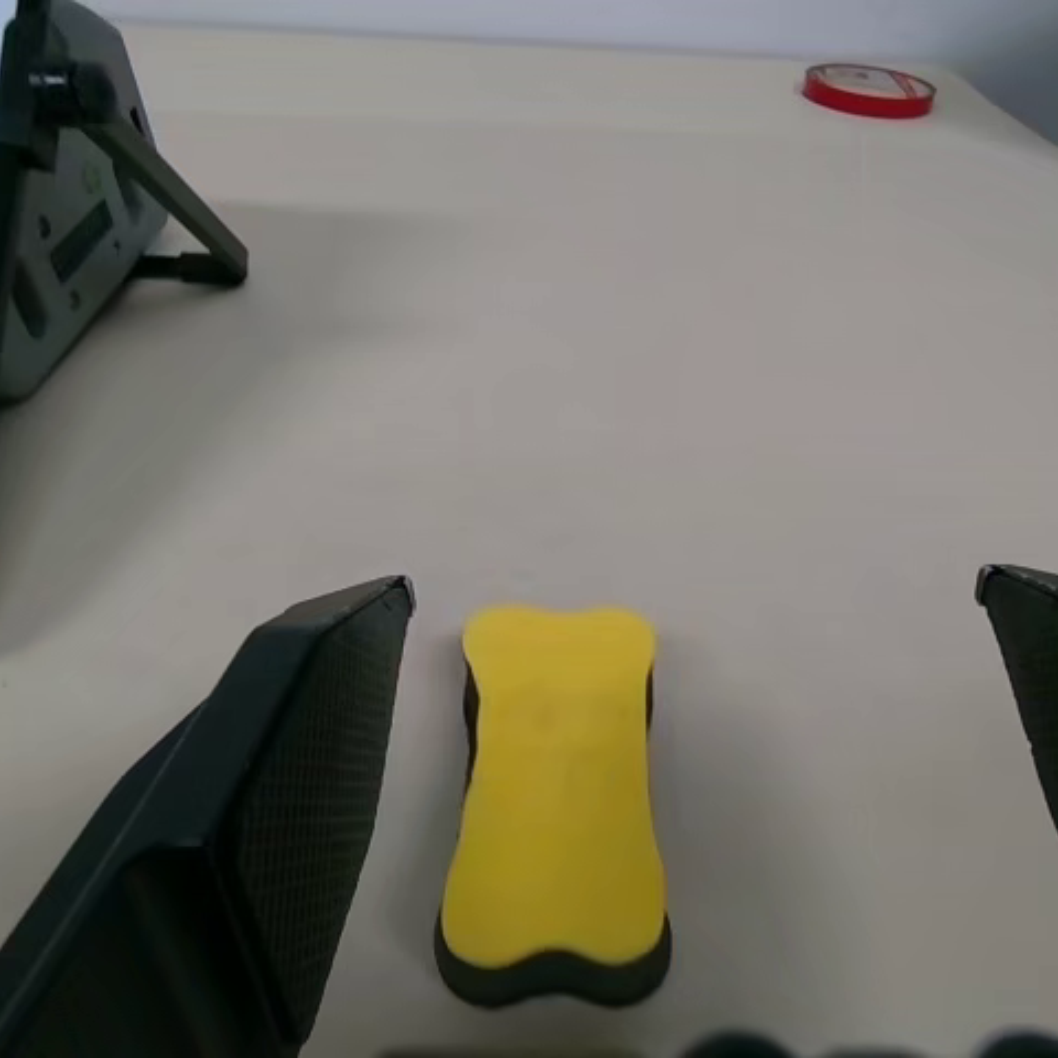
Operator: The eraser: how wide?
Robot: 3.1 cm.
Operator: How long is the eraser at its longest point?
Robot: 6.9 cm.
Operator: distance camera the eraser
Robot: 14.4 cm.
